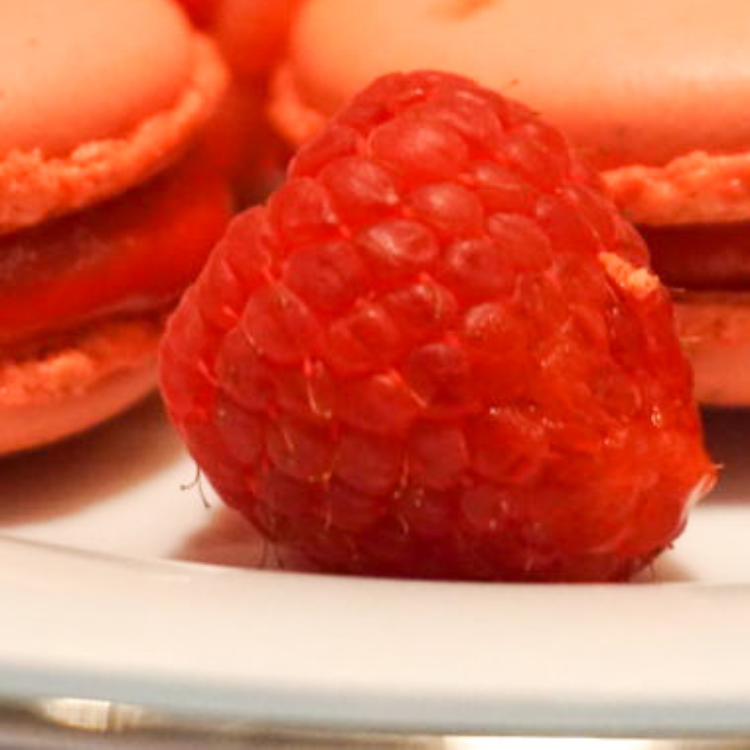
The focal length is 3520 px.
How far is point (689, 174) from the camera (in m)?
0.188
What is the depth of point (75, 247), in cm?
19.1
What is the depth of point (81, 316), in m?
0.192
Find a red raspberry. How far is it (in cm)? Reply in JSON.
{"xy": [441, 354], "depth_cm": 17.0}
